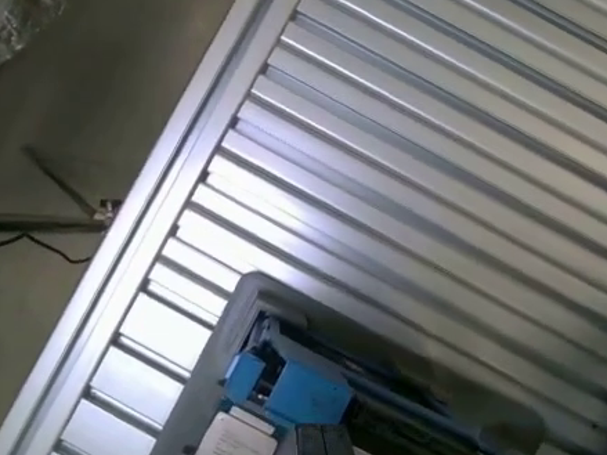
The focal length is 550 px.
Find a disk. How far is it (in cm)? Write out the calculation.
Location: (285, 386)
Opposite edges: (277, 382), (342, 415)
Apparent span = sqrt((342 - 277)**2 + (415 - 382)**2) = 73 px
Real span ~ 2.5 cm
Depth = focal length * real span / apparent span = 550 * 2.5 / 73 = 18.8 cm
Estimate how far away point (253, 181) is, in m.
0.351
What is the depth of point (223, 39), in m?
0.352
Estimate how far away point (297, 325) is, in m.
0.299
